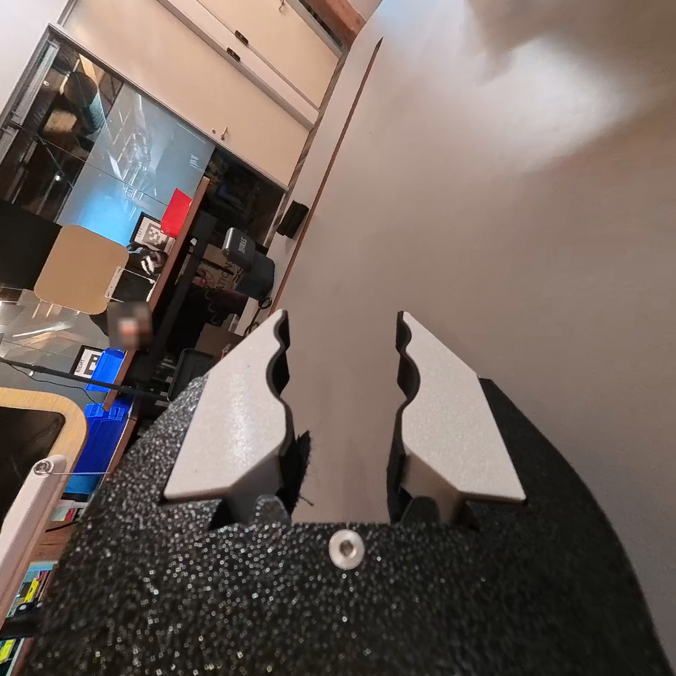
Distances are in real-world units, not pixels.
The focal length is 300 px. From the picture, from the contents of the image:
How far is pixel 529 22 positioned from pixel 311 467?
0.365m

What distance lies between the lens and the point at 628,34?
0.149 metres

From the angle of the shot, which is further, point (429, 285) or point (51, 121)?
point (51, 121)

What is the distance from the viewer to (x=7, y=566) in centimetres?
23.4

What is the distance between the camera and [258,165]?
3768mm

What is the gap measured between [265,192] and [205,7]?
1.862 meters

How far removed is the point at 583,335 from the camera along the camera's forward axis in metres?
0.119

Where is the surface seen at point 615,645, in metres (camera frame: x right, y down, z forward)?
(0.040, 0.045, 0.042)

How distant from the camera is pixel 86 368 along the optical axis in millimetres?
2031

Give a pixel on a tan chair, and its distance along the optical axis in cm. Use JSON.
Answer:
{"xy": [81, 268], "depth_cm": 129.2}

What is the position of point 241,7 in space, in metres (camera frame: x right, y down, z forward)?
(-1.102, -3.807, 3.513)

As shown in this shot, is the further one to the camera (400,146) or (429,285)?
(400,146)

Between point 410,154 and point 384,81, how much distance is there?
21.8 cm

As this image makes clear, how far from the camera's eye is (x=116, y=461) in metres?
1.392

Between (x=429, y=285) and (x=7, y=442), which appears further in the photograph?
(x=7, y=442)

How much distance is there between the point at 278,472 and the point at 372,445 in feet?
0.426

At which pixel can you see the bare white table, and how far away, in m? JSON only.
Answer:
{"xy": [487, 257], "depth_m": 0.170}

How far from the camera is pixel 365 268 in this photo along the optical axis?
276mm

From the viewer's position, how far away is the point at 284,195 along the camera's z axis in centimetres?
394.9
